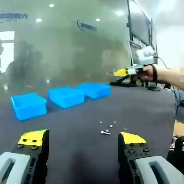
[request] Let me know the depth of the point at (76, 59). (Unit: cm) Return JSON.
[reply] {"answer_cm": 79.9}
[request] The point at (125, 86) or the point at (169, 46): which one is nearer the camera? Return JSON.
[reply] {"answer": "point at (125, 86)"}
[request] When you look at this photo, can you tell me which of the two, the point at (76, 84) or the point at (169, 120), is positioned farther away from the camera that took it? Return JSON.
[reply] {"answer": "point at (76, 84)"}
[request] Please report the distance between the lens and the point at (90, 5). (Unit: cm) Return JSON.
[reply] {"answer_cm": 77.5}
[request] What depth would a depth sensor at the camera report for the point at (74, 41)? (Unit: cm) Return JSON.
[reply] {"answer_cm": 75.2}
